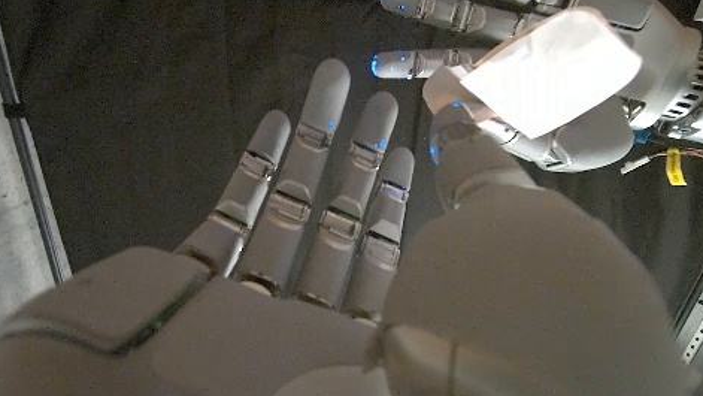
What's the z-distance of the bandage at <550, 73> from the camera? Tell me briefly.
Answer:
Estimated at 0.143 meters.
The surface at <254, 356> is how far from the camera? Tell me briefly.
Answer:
Its depth is about 0.058 meters.
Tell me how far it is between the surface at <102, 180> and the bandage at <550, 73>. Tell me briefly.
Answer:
About 0.779 meters apart.
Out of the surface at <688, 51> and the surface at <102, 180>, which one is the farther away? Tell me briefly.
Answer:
Looks like the surface at <102, 180>.
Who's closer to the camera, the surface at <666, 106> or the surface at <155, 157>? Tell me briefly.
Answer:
The surface at <666, 106> is nearer.
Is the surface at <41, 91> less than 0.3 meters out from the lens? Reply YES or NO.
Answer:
NO
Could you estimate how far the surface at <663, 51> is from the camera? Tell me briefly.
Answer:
I'd estimate 0.232 meters.
